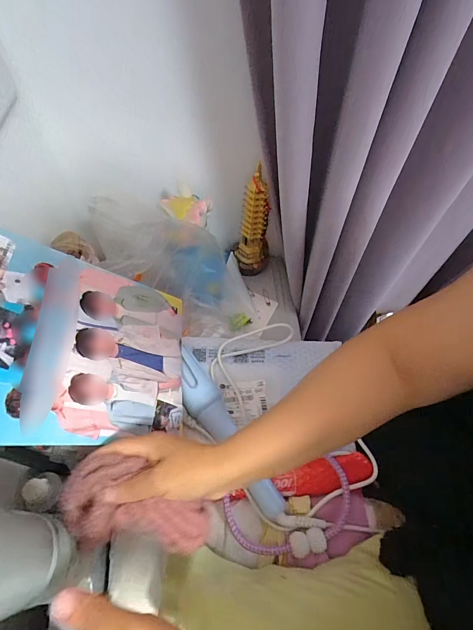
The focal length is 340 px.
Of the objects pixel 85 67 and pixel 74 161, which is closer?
pixel 85 67

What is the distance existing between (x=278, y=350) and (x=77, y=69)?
471 millimetres

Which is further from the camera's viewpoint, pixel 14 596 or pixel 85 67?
pixel 85 67

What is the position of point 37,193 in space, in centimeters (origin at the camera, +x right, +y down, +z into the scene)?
(-34.8, -21.3, 60.3)

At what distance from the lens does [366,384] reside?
0.328 meters

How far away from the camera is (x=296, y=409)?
338mm

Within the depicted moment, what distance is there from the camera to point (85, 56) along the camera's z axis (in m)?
0.405

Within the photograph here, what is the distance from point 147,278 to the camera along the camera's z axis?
54.8 cm

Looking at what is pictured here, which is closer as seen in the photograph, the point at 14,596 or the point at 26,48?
the point at 14,596

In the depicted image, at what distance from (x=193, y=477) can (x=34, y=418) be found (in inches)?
6.23

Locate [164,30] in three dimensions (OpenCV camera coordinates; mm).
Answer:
(-68, -269, 326)

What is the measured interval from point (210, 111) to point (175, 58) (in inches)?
5.01

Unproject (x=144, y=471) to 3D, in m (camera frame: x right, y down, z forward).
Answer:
(-0.089, 0.150, 0.330)

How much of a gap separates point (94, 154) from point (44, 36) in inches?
7.54

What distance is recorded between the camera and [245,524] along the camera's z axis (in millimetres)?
443

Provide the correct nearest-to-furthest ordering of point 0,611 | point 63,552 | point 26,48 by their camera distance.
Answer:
1. point 0,611
2. point 63,552
3. point 26,48

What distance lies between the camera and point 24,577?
0.277m

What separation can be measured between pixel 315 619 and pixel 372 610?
0.059m

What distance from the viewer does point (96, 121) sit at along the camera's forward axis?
513 mm

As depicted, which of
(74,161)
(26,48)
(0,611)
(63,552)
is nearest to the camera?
(0,611)

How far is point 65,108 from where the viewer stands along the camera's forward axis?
19.35 inches

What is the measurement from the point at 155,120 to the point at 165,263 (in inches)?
8.31

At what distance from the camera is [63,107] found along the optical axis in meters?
0.491
